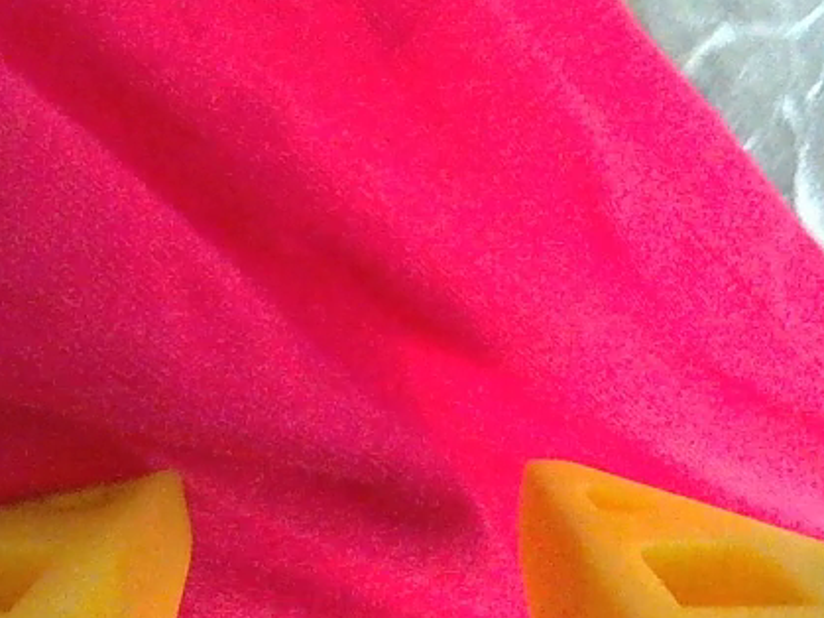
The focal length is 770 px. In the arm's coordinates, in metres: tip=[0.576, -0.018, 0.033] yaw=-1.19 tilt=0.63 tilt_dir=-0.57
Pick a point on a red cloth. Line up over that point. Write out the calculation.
Red cloth: pixel (189, 134)
Spot straight below the gripper: (319, 482)
Error right in the picture: about -0.016 m
Error up in the picture: about 0.044 m
Picture right, in the arm's axes = (cos(yaw), sin(yaw)) = (cos(-1.19), sin(-1.19)) = (0.372, -0.928)
Picture up, in the arm's axes = (-sin(yaw), cos(yaw)) = (0.928, 0.372)
Move = error right * picture right + error up * picture up = -0.016 * (0.372, -0.928) + 0.044 * (0.928, 0.372) = (0.035, 0.031) m
New position = tip + move = (0.576, -0.018) + (0.035, 0.031) = (0.611, 0.013) m
Length of the move = sqrt(0.035^2 + 0.031^2) = 0.047 m
Lined up already (within 0.02 m)? 0.047 >= 0.02, so no
